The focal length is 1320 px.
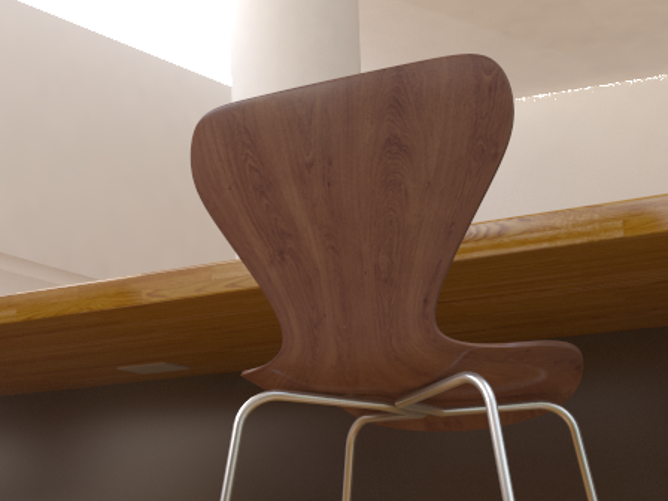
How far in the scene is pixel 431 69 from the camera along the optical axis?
55.7 inches

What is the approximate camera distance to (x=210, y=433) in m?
2.75

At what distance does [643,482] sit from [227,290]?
880 mm

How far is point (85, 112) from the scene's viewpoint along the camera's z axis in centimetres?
623

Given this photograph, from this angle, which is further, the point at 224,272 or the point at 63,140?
the point at 63,140

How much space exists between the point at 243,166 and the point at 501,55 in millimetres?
6549

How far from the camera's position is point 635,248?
175 cm

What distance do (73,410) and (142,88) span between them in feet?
13.1

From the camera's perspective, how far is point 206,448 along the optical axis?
9.01 feet

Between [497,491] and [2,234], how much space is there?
358cm

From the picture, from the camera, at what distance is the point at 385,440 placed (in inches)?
101

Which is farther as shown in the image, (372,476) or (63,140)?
(63,140)

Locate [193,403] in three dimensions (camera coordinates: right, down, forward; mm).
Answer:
(-299, 324, 2779)

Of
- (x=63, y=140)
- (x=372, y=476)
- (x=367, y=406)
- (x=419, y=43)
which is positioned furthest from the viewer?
(x=419, y=43)

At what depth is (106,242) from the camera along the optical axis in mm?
6232

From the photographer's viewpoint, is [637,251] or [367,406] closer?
[367,406]

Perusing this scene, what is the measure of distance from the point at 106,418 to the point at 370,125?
1616mm

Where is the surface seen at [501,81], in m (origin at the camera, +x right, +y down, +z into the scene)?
(0.17, -0.17, 1.39)

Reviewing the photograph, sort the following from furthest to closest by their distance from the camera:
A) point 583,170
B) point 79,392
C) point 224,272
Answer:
1. point 583,170
2. point 79,392
3. point 224,272

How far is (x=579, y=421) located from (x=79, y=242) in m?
3.99

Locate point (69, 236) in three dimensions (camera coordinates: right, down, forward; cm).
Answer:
(-120, -6, 597)

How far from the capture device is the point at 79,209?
608 cm

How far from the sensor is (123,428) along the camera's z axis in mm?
2847
